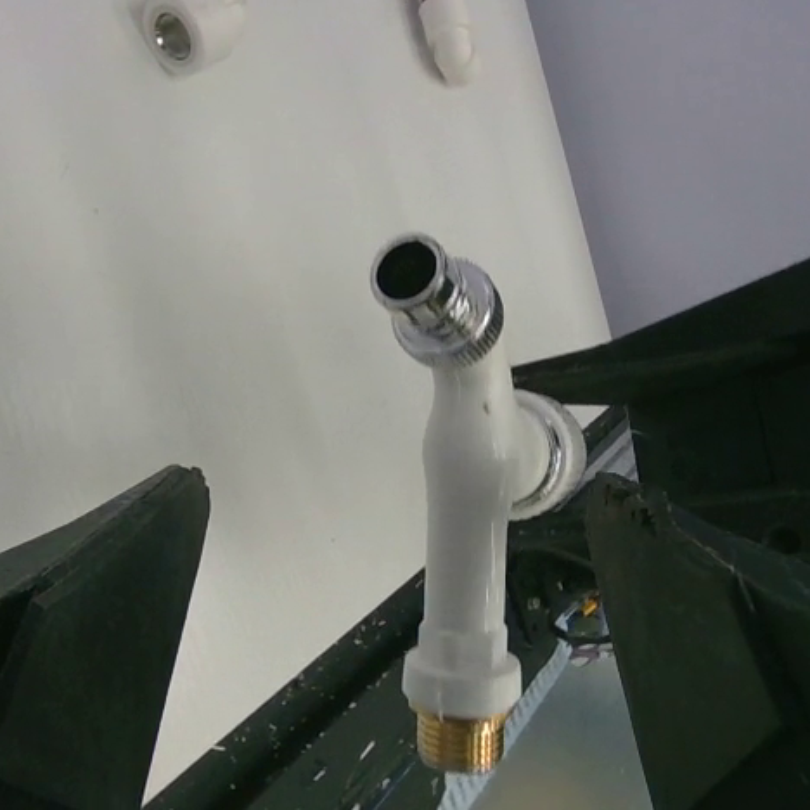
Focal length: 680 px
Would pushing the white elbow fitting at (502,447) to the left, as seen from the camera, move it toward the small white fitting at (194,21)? yes
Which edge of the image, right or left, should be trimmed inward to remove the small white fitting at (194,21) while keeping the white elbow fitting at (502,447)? left
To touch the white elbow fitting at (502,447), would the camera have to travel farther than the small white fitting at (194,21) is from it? no
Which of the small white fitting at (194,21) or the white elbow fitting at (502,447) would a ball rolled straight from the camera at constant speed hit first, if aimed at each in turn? the white elbow fitting
